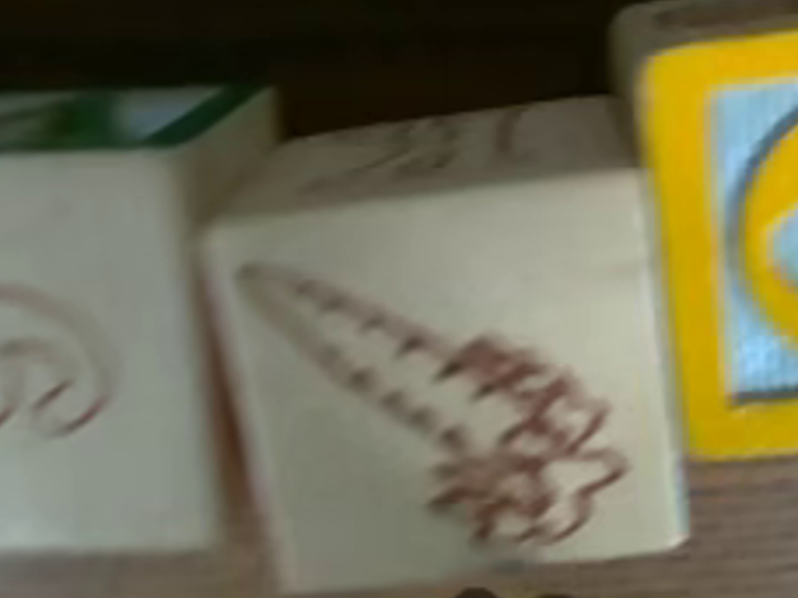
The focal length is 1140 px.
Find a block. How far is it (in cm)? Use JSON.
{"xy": [425, 253], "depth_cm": 7.5}
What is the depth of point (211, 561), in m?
0.119
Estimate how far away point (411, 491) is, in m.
0.080
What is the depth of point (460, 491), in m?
0.080
